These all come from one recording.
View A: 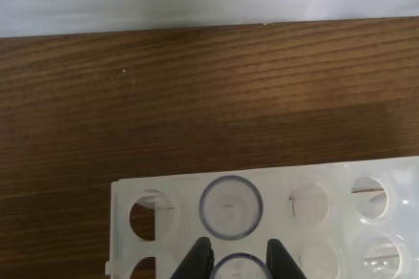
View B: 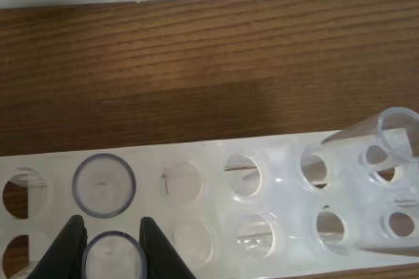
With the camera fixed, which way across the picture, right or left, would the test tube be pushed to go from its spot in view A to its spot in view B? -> Left
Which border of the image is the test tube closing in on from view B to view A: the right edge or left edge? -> Right edge
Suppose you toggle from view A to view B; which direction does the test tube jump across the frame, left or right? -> Left
